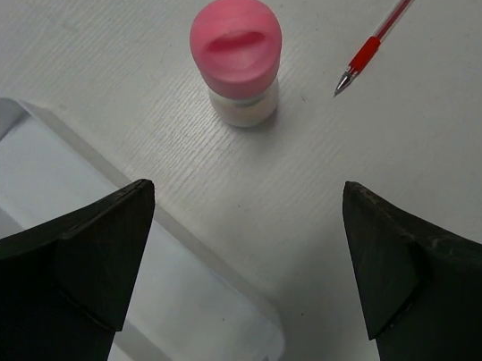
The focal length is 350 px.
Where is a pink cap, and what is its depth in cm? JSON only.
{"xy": [236, 30], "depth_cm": 14.6}
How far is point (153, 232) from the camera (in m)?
0.266
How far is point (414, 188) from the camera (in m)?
0.273
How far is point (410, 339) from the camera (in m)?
0.082
